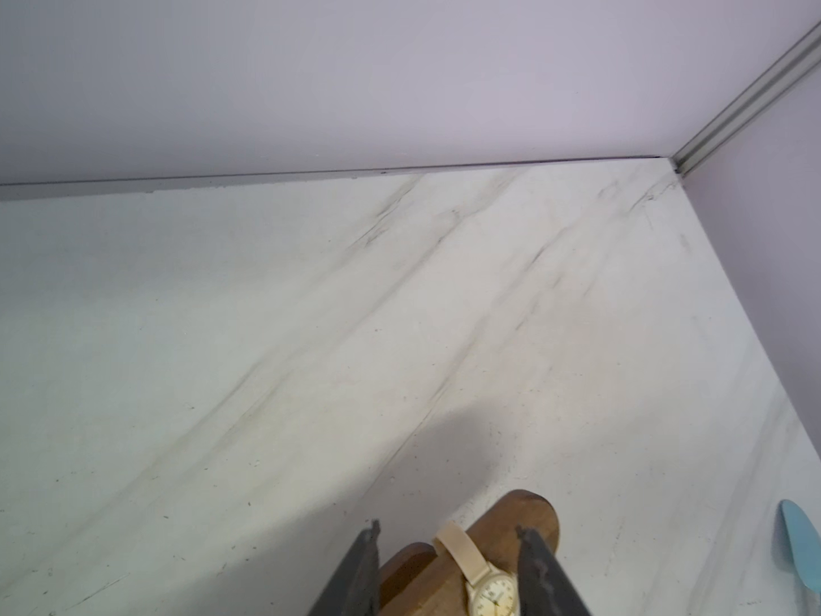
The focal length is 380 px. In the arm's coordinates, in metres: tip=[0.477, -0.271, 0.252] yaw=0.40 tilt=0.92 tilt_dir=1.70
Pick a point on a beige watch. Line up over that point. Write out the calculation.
Beige watch: pixel (491, 585)
Where the gripper would land: (356, 525)
Gap right in the image ≈ 0.070 m
Gap up in the image ≈ -0.030 m
Image right, in the arm's axes = (cos(yaw), sin(yaw)) = (cos(0.40), sin(0.40)) = (0.921, 0.389)
Image up, in the arm's axes = (-sin(yaw), cos(yaw)) = (-0.389, 0.921)
Move = gap right × image right + gap up × image up = 0.070 × (0.921, 0.389) + (-0.030) × (-0.389, 0.921) = (0.076, 0.000) m
Target = tip + move = (0.477, -0.271) + (0.076, 0.000) = (0.553, -0.271) m
Distance to move = √(0.076² + 0.000²) = 0.076 m
Lined up already (within 0.02 m)? 0.076 ≥ 0.02, so no
